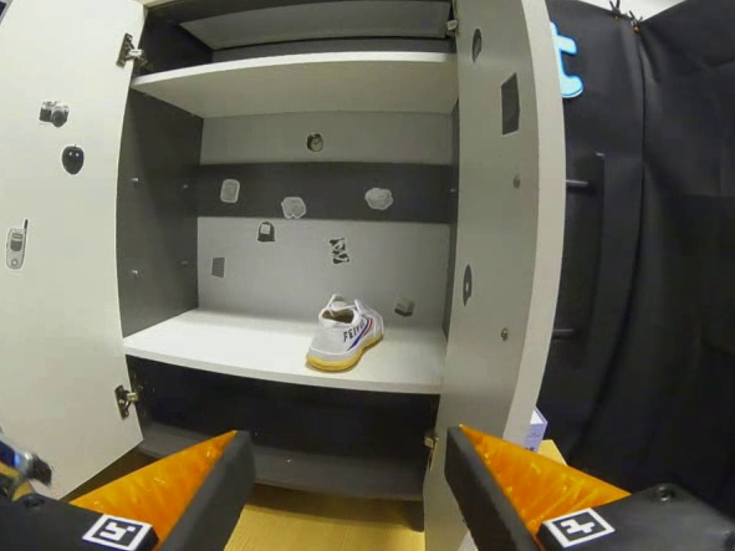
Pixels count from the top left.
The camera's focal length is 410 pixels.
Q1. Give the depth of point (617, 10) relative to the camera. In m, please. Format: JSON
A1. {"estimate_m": 0.85}

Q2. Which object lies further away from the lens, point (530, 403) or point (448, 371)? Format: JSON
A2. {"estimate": "point (448, 371)"}

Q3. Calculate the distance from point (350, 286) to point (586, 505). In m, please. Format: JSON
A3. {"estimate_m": 0.69}

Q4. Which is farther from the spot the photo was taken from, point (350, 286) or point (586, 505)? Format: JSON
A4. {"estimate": "point (350, 286)"}

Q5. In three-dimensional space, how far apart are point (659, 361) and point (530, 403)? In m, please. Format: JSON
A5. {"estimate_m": 1.01}

